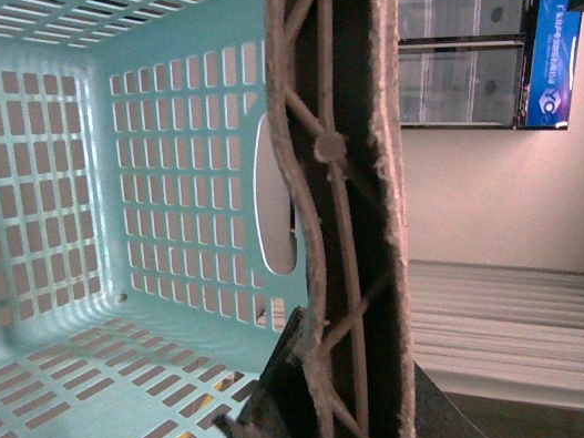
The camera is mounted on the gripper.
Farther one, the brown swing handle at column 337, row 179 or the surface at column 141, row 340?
The surface at column 141, row 340 is the more distant one.
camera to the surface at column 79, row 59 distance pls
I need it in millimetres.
Looks like 326 millimetres.
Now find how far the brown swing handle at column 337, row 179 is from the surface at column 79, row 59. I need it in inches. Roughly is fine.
Roughly 13 inches in a straight line.
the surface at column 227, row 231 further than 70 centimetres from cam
No
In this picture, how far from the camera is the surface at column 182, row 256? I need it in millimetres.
It's about 339 millimetres away.
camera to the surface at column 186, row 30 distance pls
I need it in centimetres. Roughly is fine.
The depth is 28 centimetres.
